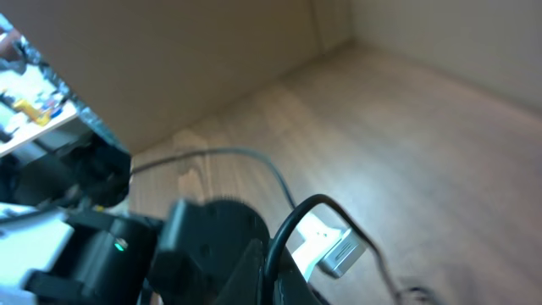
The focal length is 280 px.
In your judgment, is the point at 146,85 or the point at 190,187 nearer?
the point at 190,187

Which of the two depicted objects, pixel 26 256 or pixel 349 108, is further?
pixel 349 108

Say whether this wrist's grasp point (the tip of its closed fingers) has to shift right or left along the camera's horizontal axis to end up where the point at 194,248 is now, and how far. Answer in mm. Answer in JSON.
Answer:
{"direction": "left", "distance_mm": 42}

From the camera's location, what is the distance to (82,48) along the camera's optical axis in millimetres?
642

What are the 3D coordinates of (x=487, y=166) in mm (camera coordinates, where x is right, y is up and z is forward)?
(343, -23, 426)

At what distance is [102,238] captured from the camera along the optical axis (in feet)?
0.666

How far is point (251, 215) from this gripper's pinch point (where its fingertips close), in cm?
9.8

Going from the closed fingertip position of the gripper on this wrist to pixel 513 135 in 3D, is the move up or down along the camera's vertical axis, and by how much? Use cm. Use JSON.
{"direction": "up", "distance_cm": 6.1}

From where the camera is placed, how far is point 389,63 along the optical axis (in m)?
0.695

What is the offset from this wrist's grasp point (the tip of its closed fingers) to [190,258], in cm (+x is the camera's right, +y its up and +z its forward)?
(-4.4, -2.5, 5.9)

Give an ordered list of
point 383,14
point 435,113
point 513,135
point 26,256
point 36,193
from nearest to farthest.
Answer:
point 26,256 < point 513,135 < point 435,113 < point 383,14 < point 36,193

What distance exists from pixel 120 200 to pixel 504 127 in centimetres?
215.0

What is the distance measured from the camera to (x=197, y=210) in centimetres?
17.7

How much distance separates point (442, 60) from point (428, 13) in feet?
0.345

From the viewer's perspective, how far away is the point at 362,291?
37.1 centimetres

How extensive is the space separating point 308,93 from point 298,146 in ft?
0.636

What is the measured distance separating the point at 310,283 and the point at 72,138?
7.190ft

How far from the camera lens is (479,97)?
0.521 meters

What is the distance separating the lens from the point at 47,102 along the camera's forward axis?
176.2cm

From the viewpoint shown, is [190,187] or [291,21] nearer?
[190,187]

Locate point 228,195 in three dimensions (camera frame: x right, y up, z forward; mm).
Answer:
(-85, -92, 585)

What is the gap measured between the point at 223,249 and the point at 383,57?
72.1 centimetres

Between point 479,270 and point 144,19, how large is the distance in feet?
2.570

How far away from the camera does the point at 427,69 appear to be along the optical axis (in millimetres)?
630

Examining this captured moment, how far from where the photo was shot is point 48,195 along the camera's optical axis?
2242 mm

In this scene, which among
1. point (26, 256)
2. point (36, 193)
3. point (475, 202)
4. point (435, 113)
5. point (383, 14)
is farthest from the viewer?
point (36, 193)

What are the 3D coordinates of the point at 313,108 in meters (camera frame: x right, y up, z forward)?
(0.113, 0.109, 0.684)
